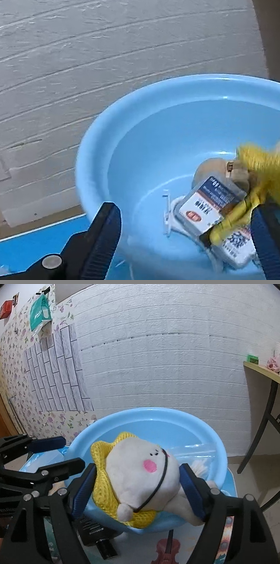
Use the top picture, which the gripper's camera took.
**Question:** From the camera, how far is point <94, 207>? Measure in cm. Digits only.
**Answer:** 17.0

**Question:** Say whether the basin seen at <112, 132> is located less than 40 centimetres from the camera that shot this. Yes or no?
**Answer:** Yes

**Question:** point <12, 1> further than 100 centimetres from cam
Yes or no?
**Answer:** No

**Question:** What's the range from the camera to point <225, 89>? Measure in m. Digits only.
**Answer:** 0.301

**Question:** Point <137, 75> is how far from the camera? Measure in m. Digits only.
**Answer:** 0.720

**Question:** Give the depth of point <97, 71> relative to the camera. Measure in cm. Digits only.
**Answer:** 67.2

